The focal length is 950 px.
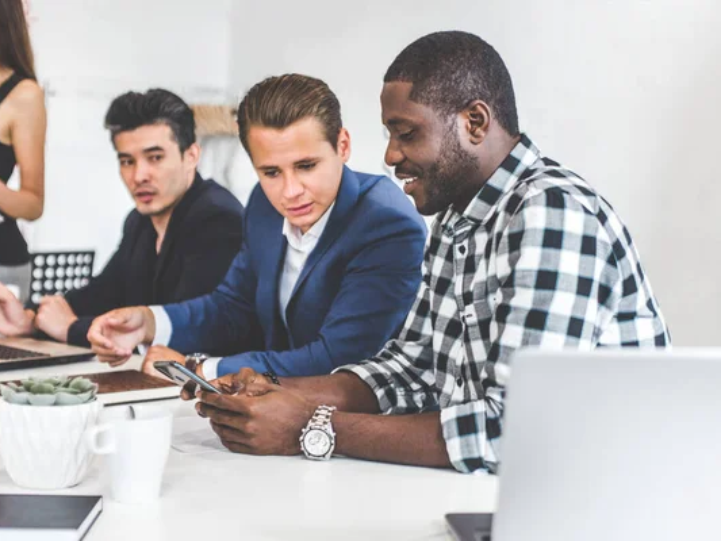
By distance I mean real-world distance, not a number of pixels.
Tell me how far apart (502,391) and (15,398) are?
0.64 meters

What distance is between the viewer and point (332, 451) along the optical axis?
138 centimetres

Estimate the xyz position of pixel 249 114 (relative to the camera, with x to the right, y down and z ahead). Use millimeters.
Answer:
(-287, -404, 2450)

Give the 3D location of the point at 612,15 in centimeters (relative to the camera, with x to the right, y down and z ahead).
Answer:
(66, -67, 248)

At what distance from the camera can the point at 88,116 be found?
3326 millimetres

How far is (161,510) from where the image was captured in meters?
1.14

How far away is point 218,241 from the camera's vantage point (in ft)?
9.44

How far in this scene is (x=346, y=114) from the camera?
3.29m

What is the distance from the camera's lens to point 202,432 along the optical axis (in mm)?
1523

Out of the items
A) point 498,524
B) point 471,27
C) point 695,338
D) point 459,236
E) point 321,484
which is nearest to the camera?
point 498,524

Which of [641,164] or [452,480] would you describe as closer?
[452,480]

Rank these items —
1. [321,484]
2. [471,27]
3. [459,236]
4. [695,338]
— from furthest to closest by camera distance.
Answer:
1. [471,27]
2. [695,338]
3. [459,236]
4. [321,484]

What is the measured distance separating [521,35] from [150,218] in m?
1.35

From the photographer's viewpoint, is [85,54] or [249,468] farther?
[85,54]

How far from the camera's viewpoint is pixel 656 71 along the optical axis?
2.38m

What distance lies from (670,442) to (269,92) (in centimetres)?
182

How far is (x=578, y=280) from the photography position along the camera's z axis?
1.28m

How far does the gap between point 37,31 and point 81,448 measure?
2341 mm

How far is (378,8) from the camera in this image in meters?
3.20

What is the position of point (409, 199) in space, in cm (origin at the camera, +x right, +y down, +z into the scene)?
(12, -17, 228)

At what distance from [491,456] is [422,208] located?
0.50 metres

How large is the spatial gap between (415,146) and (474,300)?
0.92ft

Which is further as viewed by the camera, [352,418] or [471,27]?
[471,27]
